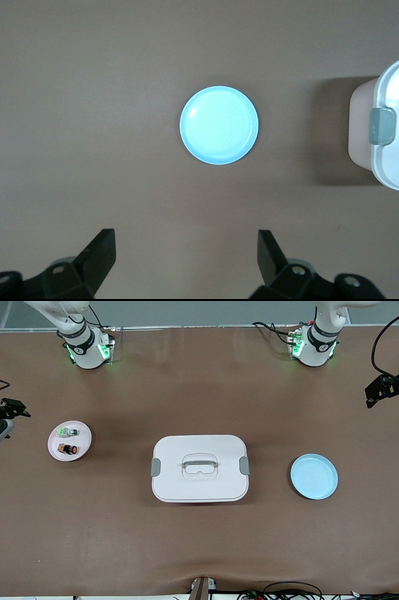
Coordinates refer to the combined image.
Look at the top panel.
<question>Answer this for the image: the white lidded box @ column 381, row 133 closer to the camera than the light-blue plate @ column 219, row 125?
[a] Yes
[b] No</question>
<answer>[a] Yes</answer>
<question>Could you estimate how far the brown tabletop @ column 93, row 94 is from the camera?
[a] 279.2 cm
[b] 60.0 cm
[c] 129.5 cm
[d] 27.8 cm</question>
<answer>[b] 60.0 cm</answer>
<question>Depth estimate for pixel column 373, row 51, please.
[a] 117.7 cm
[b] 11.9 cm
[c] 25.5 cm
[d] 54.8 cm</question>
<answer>[d] 54.8 cm</answer>
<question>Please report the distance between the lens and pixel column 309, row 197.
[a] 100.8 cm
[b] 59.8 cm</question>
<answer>[b] 59.8 cm</answer>
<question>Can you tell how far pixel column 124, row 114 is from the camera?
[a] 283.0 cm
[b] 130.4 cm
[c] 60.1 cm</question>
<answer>[c] 60.1 cm</answer>
